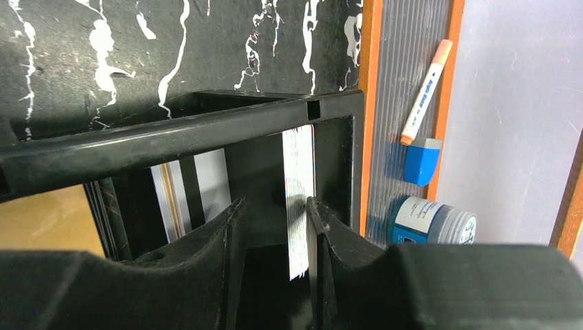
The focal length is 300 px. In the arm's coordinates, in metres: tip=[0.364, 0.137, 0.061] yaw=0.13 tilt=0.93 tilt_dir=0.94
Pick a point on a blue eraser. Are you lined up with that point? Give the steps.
Blue eraser: at (421, 156)
Spot straight below the gripper: (276, 203)
Offset right in the picture ≈ 0.210 m
Offset up in the picture ≈ -0.010 m, after correcting for the viewing angle (in raw pixels, the point is above the landing spot)
Picture right, in the arm's axes = (cos(yaw), sin(yaw)) = (cos(0.13), sin(0.13)) = (0.992, 0.130)
Picture up, in the arm's axes = (-sin(yaw), cos(yaw)) = (-0.130, 0.992)
Move = offset right * picture right + offset up * picture up = 0.210 * (0.992, 0.130) + (-0.010) * (-0.130, 0.992) = (0.210, 0.017) m
Target = tip + move = (0.364, 0.137) + (0.210, 0.017) = (0.574, 0.154) m
Distance to move = sqrt(0.210^2 + 0.017^2) = 0.211 m
Lined up (within 0.02 m)? 0.211 >= 0.02, so no
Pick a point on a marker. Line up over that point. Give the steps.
Marker: at (438, 62)
Spot straight below the gripper: (276, 203)
Offset right in the picture ≈ 0.243 m
Offset up in the picture ≈ 0.084 m
Picture right, in the arm's axes = (cos(yaw), sin(yaw)) = (cos(0.13), sin(0.13)) = (0.992, 0.130)
Picture up, in the arm's axes = (-sin(yaw), cos(yaw)) = (-0.130, 0.992)
Move = offset right * picture right + offset up * picture up = 0.243 * (0.992, 0.130) + 0.084 * (-0.130, 0.992) = (0.230, 0.115) m
Target = tip + move = (0.364, 0.137) + (0.230, 0.115) = (0.594, 0.252) m
Distance to move = sqrt(0.230^2 + 0.115^2) = 0.257 m
Already lined up (within 0.02 m)? 0.257 >= 0.02, so no
